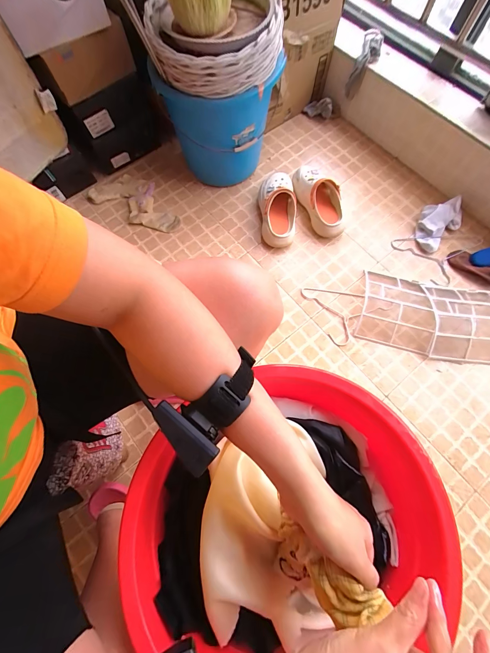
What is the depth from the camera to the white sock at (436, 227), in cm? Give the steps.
Opposite edges: (461, 197), (416, 243)
Real span across the line of sight ≈ 21.3 cm
Apparent span = √((461 - 416)² + (243 - 197)²) = 64 px
Focal length ≈ 280 px
Depth = focal length · real span / apparent span = 280 · 21.3 / 64 = 93.2 cm
